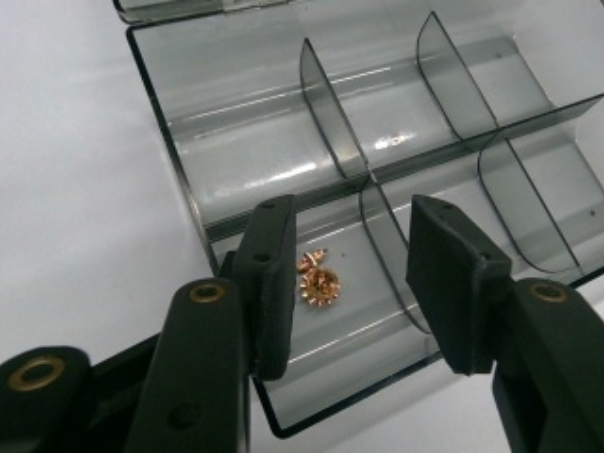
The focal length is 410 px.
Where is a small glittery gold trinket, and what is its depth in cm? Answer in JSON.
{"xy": [319, 287], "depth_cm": 14.9}
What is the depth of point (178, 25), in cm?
12.5
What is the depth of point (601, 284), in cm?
17.7
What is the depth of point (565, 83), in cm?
19.1
